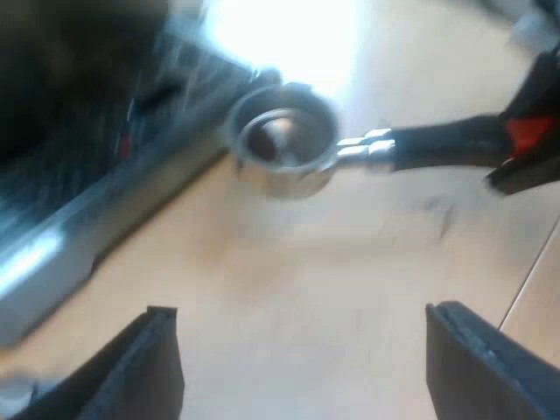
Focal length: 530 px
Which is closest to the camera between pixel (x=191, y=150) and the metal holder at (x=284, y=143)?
metal holder at (x=284, y=143)
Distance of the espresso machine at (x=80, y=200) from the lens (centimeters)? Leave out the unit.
34.9
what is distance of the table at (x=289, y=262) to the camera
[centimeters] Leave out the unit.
40.0
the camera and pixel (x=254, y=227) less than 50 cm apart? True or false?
True.
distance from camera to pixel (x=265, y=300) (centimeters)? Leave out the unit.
37.7
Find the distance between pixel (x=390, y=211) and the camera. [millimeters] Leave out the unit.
440
